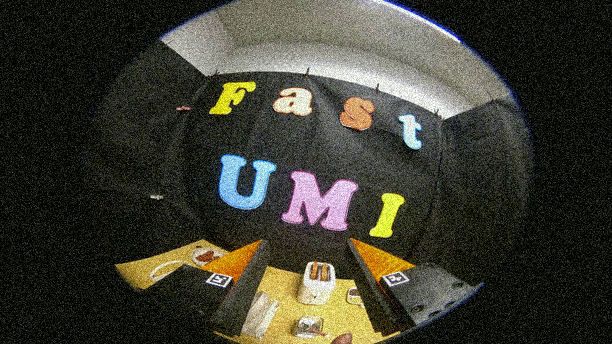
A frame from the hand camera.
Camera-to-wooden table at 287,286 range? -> About 53.3 cm
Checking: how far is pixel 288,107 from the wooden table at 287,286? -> About 108.8 cm
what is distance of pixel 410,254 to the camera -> About 77.0 cm
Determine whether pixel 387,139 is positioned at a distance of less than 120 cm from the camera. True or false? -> True
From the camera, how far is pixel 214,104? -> About 83.7 cm
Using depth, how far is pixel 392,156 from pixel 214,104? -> About 123.9 cm
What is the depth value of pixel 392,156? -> About 82.2 cm
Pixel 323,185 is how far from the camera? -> About 79.1 cm
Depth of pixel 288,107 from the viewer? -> About 84.8 cm
